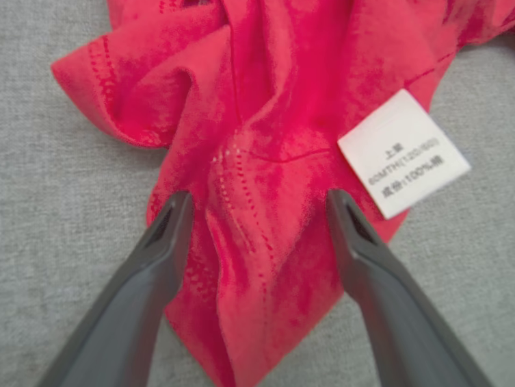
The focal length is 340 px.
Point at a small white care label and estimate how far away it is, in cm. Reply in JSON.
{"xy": [403, 152], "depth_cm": 9.2}
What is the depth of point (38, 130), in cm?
10.5
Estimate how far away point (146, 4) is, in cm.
11.4
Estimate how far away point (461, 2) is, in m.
0.151
